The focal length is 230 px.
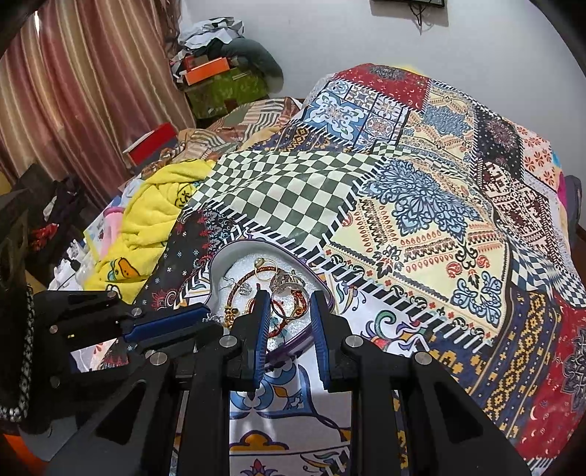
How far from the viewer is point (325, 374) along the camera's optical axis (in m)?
0.07

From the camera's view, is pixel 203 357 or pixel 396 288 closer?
pixel 203 357

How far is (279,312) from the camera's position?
15.3cm

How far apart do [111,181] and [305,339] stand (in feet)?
5.67

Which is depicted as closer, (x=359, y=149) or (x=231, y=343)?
(x=231, y=343)

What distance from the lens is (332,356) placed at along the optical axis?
72 millimetres

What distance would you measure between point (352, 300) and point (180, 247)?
191 mm

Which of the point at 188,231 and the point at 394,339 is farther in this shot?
the point at 188,231

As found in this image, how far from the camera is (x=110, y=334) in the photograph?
3.78 inches

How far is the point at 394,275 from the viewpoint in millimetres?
161

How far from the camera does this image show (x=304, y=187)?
0.22 m

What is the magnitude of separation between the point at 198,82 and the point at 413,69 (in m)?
1.28

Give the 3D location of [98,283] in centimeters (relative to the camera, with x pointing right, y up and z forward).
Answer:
(-39.1, -9.0, 32.7)

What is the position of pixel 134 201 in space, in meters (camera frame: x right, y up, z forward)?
(-0.343, 0.082, 0.405)

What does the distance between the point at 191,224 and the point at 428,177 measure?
29.3 cm

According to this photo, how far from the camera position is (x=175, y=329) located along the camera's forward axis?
11.7 centimetres

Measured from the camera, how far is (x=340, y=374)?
0.07 meters
